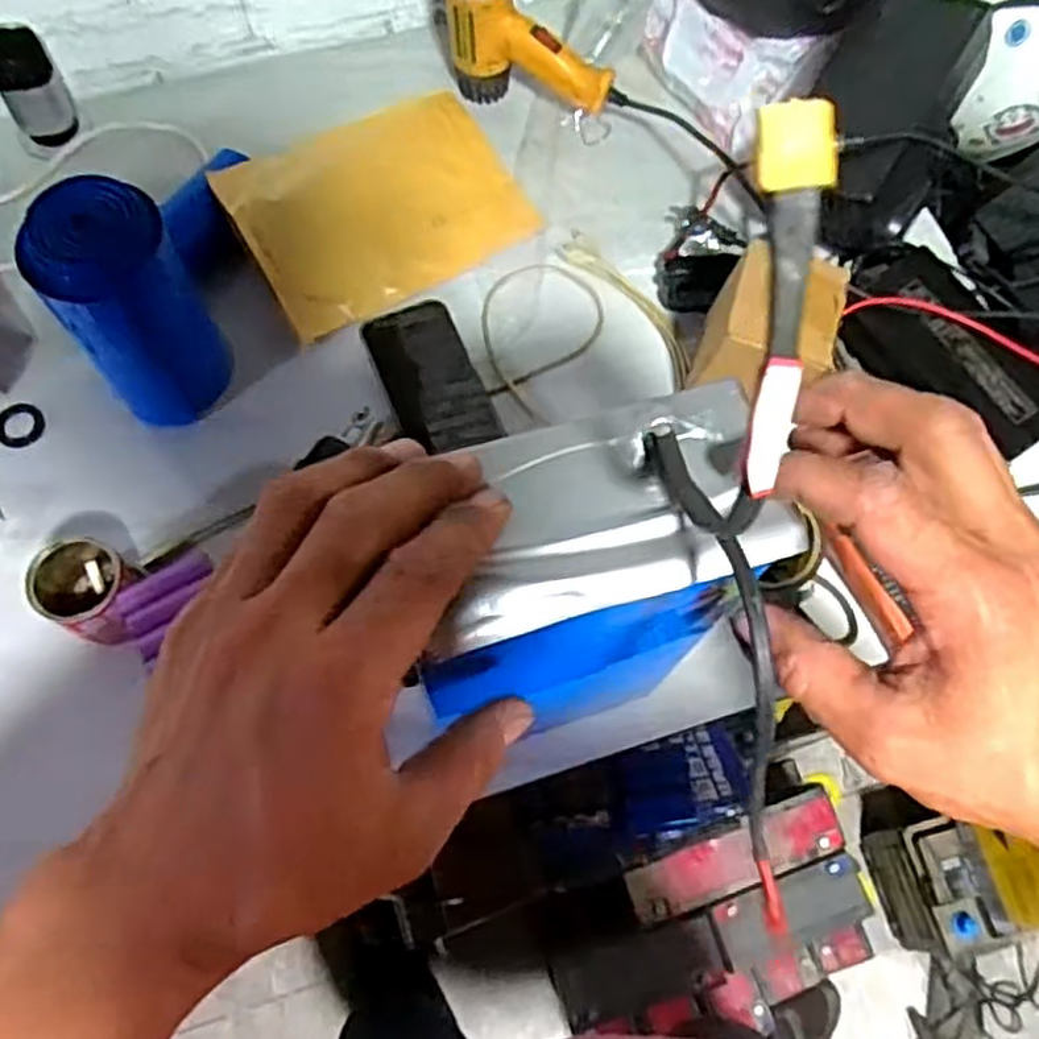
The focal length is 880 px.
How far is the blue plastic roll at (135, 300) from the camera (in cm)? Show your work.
Opposite edges: (45, 189), (216, 403)
Actual size ~ 20.3 cm
Size in the image = sqrt((216 - 45)**2 + (403 - 189)**2) = 274 px
Distance from the camera = focal length * actual size / size in the image = 880 * 20.3 / 274 = 65.2 cm
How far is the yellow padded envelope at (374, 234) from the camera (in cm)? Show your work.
Opposite edges: (256, 262), (494, 150)
Actual size ~ 24.0 cm
Size in the image = sqrt((494 - 256)**2 + (262 - 150)**2) = 263 px
Distance from the camera = focal length * actual size / size in the image = 880 * 24.0 / 263 = 80.3 cm
